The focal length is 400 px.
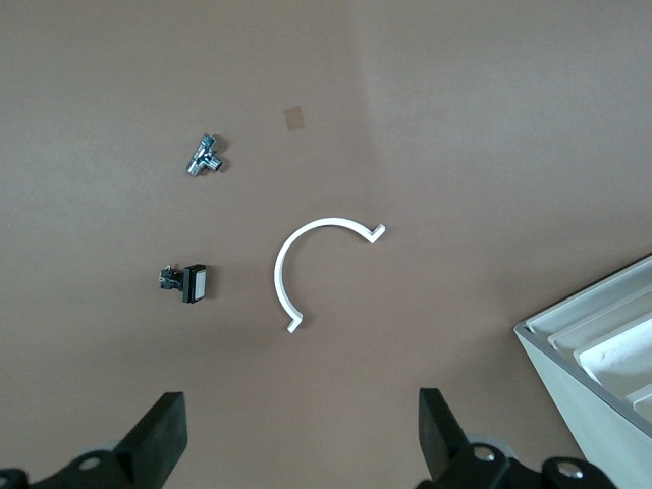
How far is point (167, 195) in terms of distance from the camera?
1.830 feet

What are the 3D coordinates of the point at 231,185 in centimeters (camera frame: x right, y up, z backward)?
(-13.7, 8.8, -55.3)

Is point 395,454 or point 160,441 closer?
point 160,441

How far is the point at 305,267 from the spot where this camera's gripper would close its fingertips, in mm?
406

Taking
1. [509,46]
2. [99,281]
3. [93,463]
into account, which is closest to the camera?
[93,463]

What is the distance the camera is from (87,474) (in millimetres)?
99

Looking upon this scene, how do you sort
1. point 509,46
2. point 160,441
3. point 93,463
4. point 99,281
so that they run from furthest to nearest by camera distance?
1. point 99,281
2. point 509,46
3. point 160,441
4. point 93,463

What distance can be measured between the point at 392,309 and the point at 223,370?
27.0 cm

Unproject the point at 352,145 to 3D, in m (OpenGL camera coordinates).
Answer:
(0.033, 0.142, -0.541)

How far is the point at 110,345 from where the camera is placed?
0.593m

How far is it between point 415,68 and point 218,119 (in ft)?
0.901

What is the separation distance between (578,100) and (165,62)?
21.97 inches

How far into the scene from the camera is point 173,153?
1.800 ft

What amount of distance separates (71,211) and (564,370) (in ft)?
2.204

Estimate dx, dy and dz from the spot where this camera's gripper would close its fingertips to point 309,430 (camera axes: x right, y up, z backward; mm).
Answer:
(-20, -217, -440)

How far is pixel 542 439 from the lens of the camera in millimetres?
596

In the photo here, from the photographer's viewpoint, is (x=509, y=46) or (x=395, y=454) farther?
(x=395, y=454)

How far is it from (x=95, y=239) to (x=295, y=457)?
1.466 feet

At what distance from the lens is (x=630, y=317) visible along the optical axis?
0.473 m

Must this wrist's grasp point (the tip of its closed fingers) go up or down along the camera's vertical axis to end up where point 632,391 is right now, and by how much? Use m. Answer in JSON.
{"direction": "down", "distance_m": 0.090}

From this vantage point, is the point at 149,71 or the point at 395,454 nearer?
the point at 149,71

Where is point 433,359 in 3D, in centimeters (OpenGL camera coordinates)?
(15.4, -16.3, -58.3)

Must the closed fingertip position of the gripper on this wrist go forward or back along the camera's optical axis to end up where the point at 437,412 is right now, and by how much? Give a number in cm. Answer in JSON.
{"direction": "back", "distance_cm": 3.5}

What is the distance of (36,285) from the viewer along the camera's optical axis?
1.911 feet

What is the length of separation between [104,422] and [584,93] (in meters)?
0.847

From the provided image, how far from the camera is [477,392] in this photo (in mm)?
588

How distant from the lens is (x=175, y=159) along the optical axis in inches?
21.66
